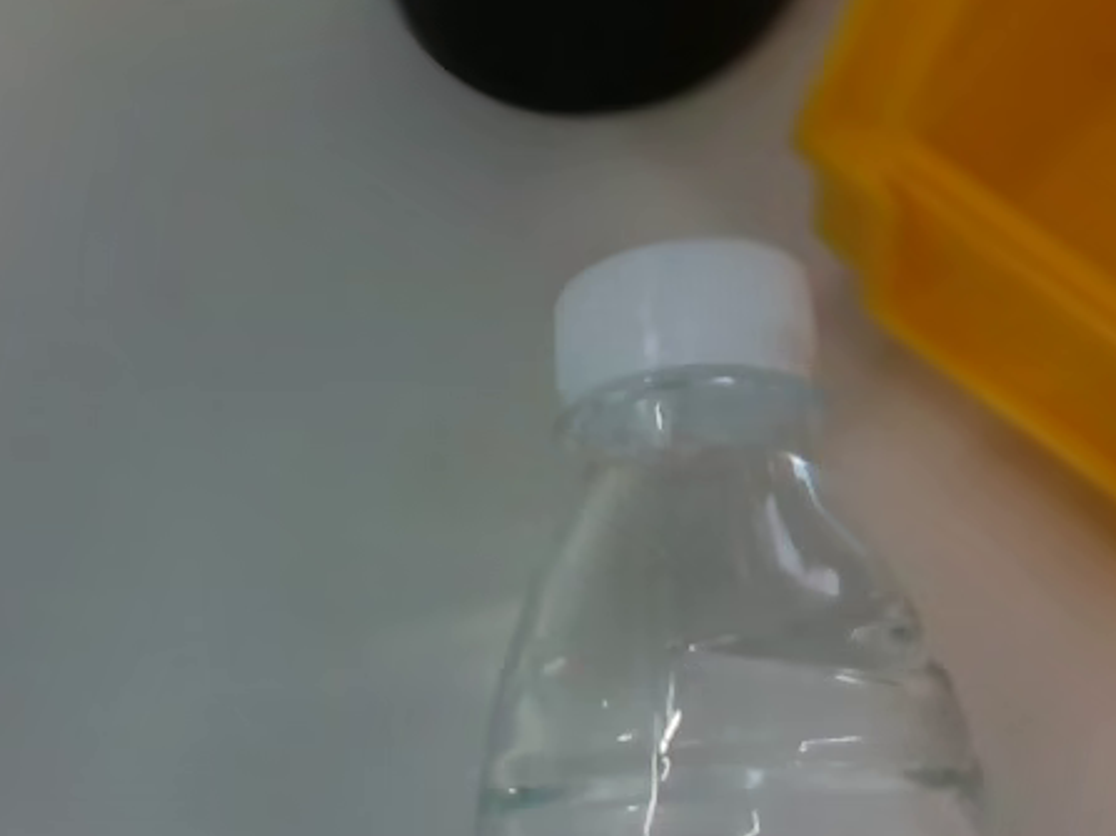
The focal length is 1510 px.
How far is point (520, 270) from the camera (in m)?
0.267
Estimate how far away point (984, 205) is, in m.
0.186
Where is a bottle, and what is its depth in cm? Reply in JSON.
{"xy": [553, 31], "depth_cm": 26.0}
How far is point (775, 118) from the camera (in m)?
0.265
